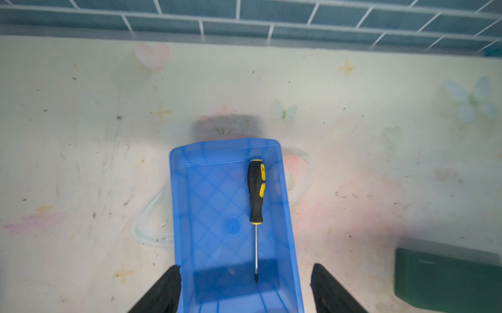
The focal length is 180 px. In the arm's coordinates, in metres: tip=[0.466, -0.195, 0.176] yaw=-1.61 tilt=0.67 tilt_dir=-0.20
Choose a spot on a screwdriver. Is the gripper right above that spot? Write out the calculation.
Screwdriver: pixel (256, 189)
Where the gripper would land: (234, 220)
Gap right in the image ≈ 0.029 m
Gap up in the image ≈ 0.040 m
Image right, in the arm's axes = (cos(yaw), sin(yaw)) = (cos(-1.61), sin(-1.61)) = (-0.039, -0.999)
Image up, in the arm's axes = (-sin(yaw), cos(yaw)) = (0.999, -0.039)
Move = gap right × image right + gap up × image up = 0.029 × (-0.039, -0.999) + 0.040 × (0.999, -0.039) = (0.039, -0.031) m
New position = tip + move = (0.466, -0.195) + (0.039, -0.031) = (0.505, -0.226) m
Length of the move = √(0.039² + (-0.031)²) = 0.050 m
Lined up (within 0.02 m)? 0.050 ≥ 0.02, so no
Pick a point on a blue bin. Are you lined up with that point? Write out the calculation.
Blue bin: pixel (215, 194)
Where the gripper would land: (234, 220)
Gap right in the image ≈ -0.028 m
Gap up in the image ≈ 0.034 m
Image right, in the arm's axes = (cos(yaw), sin(yaw)) = (cos(-1.61), sin(-1.61)) = (-0.039, -0.999)
Image up, in the arm's axes = (-sin(yaw), cos(yaw)) = (0.999, -0.039)
Move = gap right × image right + gap up × image up = -0.028 × (-0.039, -0.999) + 0.034 × (0.999, -0.039) = (0.035, 0.027) m
New position = tip + move = (0.466, -0.195) + (0.035, 0.027) = (0.501, -0.168) m
Length of the move = √(0.035² + 0.027²) = 0.044 m
Lined up (within 0.02 m)? 0.044 ≥ 0.02, so no
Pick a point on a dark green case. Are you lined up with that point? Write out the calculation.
Dark green case: pixel (445, 278)
Where the gripper would land: (234, 220)
Gap right in the image ≈ 0.299 m
Gap up in the image ≈ -0.076 m
Image right, in the arm's axes = (cos(yaw), sin(yaw)) = (cos(-1.61), sin(-1.61)) = (-0.039, -0.999)
Image up, in the arm's axes = (-sin(yaw), cos(yaw)) = (0.999, -0.039)
Move = gap right × image right + gap up × image up = 0.299 × (-0.039, -0.999) + (-0.076) × (0.999, -0.039) = (-0.088, -0.296) m
New position = tip + move = (0.466, -0.195) + (-0.088, -0.296) = (0.378, -0.491) m
Length of the move = √((-0.088)² + (-0.296)²) = 0.309 m
Lined up (within 0.02 m)? 0.309 ≥ 0.02, so no
